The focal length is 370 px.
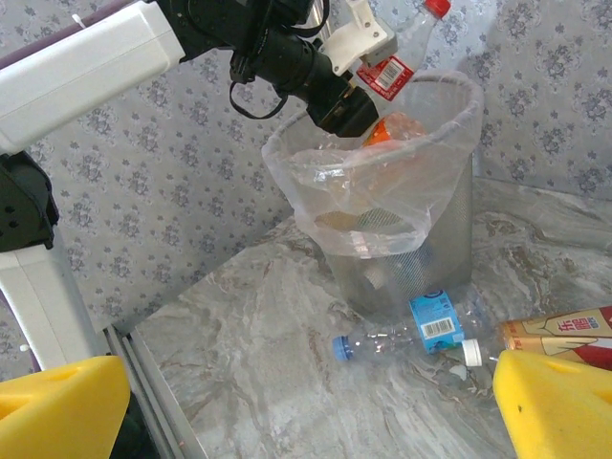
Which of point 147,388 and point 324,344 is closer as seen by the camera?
point 324,344

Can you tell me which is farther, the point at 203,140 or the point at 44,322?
the point at 203,140

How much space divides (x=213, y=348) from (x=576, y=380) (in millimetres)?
610

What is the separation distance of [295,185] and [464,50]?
455 millimetres

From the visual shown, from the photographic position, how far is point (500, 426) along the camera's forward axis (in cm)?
39.6

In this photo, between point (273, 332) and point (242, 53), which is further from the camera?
point (273, 332)

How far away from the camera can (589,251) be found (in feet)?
1.769

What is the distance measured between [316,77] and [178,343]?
1.653 ft

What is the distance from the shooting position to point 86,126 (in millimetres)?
646

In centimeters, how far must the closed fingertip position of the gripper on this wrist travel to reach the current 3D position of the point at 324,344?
48.3

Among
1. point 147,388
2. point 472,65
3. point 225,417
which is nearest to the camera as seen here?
point 225,417

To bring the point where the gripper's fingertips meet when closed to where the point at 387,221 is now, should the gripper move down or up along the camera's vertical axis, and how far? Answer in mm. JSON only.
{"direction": "up", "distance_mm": 45}

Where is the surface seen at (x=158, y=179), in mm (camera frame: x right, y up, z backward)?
(-298, 101, -744)

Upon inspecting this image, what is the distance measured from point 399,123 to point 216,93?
0.498 m

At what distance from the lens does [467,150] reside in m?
0.399

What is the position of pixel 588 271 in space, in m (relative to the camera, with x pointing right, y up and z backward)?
(0.392, -0.057, -0.515)

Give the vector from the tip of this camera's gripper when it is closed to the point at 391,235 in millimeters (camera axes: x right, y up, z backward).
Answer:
(93, 29, -326)

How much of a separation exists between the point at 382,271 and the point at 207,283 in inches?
16.83

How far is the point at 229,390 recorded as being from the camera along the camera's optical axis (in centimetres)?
54.3

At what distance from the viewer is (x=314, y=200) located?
417 mm

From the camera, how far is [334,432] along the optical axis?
0.445 m

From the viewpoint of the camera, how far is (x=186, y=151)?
2.506 ft

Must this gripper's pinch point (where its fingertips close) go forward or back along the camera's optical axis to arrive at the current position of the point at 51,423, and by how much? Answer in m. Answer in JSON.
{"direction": "back", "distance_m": 0.026}

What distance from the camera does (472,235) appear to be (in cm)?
64.4

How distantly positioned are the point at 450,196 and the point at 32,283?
445 mm

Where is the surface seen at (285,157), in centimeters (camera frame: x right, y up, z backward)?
(-2.4, 8.0, -41.2)

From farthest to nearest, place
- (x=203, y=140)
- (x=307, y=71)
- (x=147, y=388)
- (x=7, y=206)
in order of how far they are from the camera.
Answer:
(x=203, y=140), (x=147, y=388), (x=307, y=71), (x=7, y=206)
